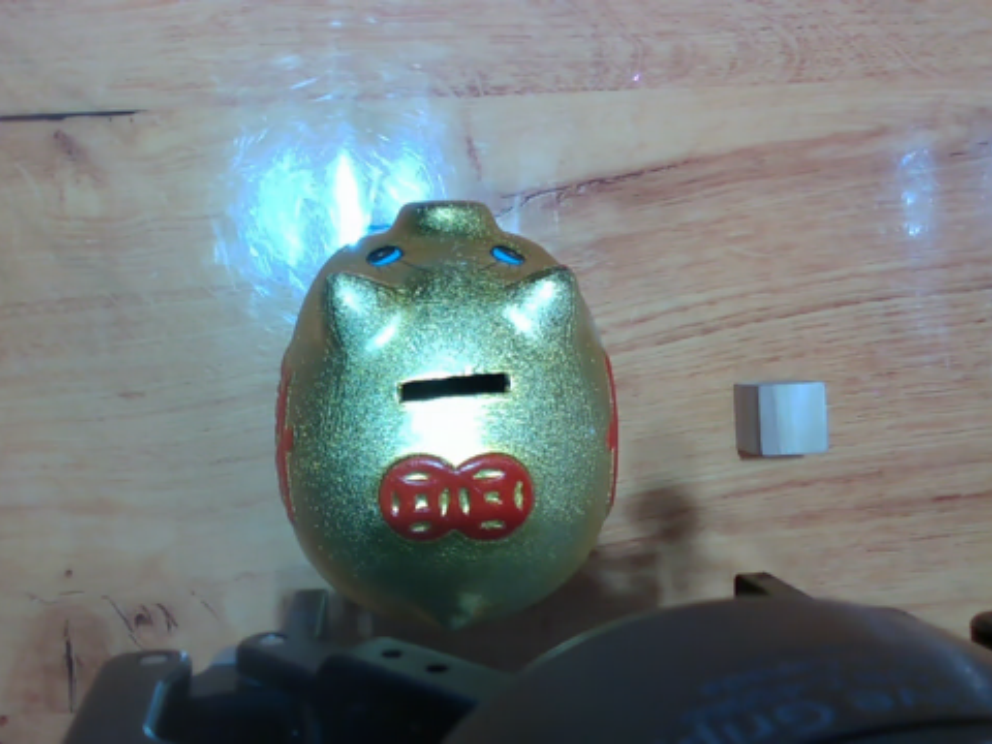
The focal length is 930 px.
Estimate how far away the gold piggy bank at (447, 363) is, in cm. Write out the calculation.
Actual size ≈ 15.3 cm
Opposite edges: (447, 203), (447, 625)
Apparent size = 625 - 203 = 422 px
Depth = focal length * actual size / apparent size = 930 * 15.3 / 422 = 33.7 cm
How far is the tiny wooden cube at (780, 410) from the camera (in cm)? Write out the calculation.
Actual size ≈ 3.0 cm
Opposite edges: (779, 383), (783, 456)
Apparent size = sqrt((783 - 779)^2 + (456 - 383)^2) = 73 px
Depth = focal length * actual size / apparent size = 930 * 3.0 / 73 = 38.2 cm
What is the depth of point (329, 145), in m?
0.424
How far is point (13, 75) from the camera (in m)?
0.424
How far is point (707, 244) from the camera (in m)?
0.424
